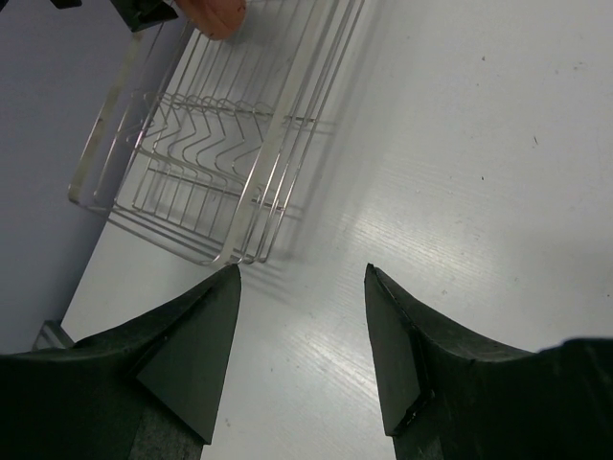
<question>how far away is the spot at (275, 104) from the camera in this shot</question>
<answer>0.501 m</answer>
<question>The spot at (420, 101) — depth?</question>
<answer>0.400 m</answer>
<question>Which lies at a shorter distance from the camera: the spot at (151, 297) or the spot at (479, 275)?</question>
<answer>The spot at (479, 275)</answer>
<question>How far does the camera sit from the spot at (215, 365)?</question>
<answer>0.118 m</answer>
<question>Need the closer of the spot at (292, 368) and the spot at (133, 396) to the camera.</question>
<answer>The spot at (133, 396)</answer>
